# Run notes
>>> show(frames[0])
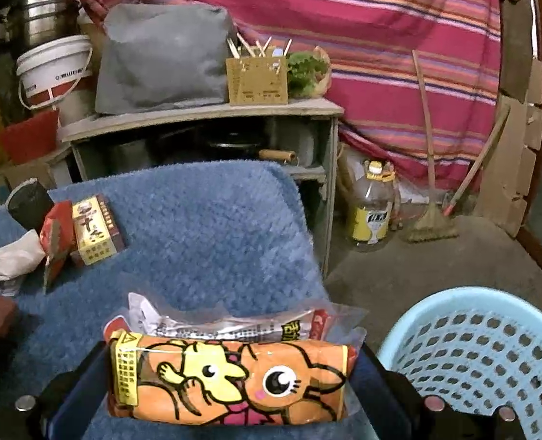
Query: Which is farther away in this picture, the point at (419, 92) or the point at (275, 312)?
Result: the point at (419, 92)
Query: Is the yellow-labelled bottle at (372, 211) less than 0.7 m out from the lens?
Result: no
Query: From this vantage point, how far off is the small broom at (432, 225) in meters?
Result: 1.195 m
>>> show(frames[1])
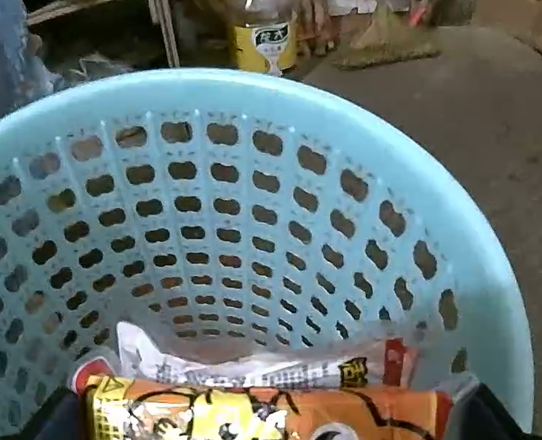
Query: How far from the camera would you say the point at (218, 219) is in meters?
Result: 0.257 m
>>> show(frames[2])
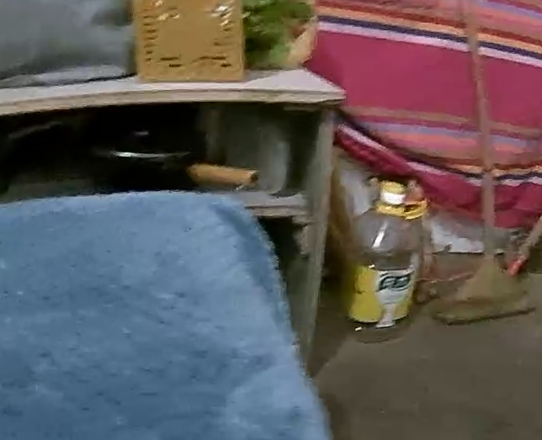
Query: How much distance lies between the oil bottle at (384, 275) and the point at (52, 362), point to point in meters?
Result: 0.876 m
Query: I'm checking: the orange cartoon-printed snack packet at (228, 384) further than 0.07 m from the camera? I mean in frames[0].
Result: yes
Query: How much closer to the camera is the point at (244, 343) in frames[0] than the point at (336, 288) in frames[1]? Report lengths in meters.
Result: 0.140 m
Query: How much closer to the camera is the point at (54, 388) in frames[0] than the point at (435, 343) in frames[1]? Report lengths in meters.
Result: 0.103 m
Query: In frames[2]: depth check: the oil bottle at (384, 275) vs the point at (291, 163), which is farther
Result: the oil bottle at (384, 275)
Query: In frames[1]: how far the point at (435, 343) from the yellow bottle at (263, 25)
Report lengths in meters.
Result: 0.936 m
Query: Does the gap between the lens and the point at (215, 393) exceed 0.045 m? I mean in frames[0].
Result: yes
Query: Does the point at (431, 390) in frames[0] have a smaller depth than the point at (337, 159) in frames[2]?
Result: yes
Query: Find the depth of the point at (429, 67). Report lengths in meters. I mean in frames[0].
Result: 1.048 m
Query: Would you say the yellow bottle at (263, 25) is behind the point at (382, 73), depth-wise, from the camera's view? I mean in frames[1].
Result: no
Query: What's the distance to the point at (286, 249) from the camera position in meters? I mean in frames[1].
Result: 0.255 m
